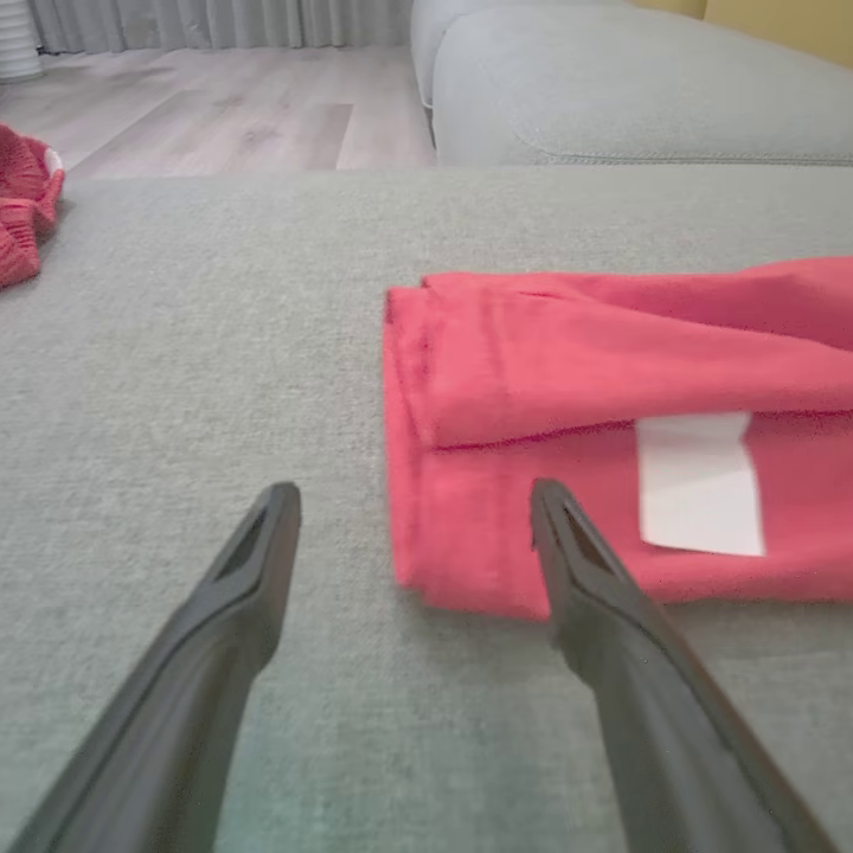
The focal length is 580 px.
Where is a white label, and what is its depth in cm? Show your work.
Pixel: (696, 481)
Edges: (639, 489), (757, 483)
Size in pixels = sqrt((757 - 639)^2 + (489 - 483)^2) = 118 px
Physical size ≈ 3.1 cm
Distance from the camera = focal length * physical size / size in pixels = 580 * 3.1 / 118 = 15.2 cm
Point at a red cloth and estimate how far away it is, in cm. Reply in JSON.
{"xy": [780, 356], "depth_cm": 16.3}
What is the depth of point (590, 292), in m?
0.191
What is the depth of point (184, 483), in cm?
15.4
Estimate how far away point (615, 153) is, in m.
0.523
